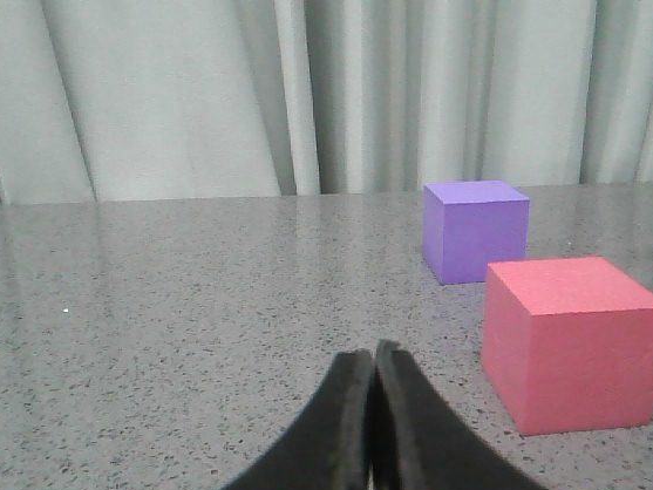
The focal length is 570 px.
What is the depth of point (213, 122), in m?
0.613
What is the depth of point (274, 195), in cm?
65.2
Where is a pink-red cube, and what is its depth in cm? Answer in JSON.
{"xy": [575, 334], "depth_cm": 23.6}
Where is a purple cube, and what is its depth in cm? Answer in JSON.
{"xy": [476, 222], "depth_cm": 39.3}
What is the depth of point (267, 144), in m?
0.638
